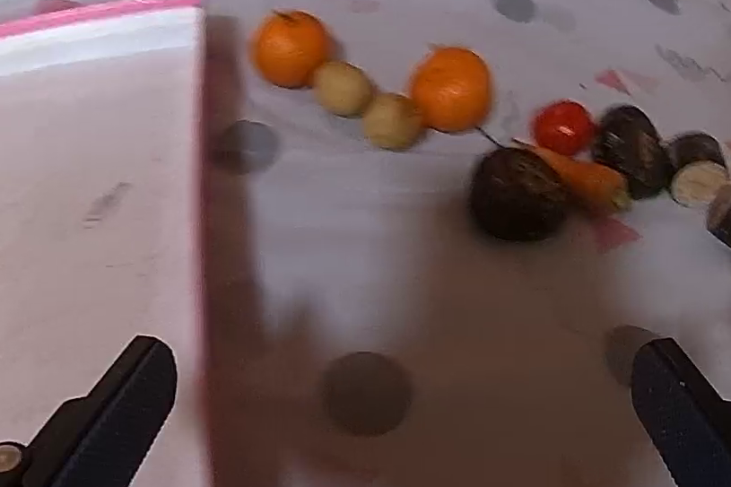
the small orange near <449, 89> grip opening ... 38 mm
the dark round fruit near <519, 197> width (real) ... 42 mm
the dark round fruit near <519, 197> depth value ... 216 mm
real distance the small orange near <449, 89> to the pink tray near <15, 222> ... 202 mm
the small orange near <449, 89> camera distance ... 247 mm
